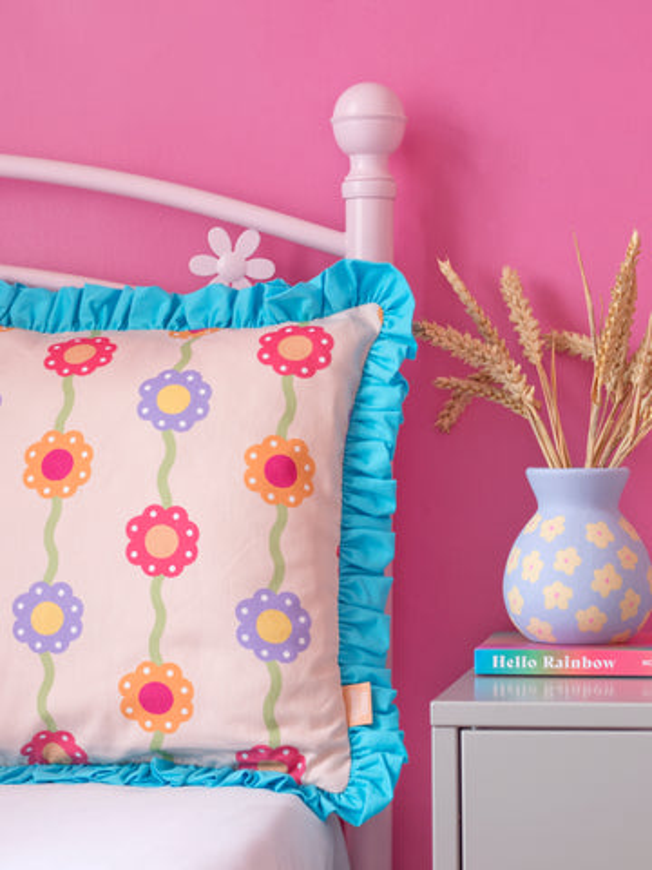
Figure out whether the white flower ornament at column 232, row 260 or point column 153, row 586 is nearer the camera.
=> point column 153, row 586
Distance of the headboard post at column 370, row 167 from the lens?
=> about 5.5 ft
In this picture, how far from the camera is point column 645, row 118?
=> about 5.6 ft
How long would a straight line from the white flower ornament at column 232, row 260 to the headboard post at column 370, row 167 be?
=> about 0.5 ft
How far is point column 2, row 624 from me, looking through this camera?
=> about 4.9 ft
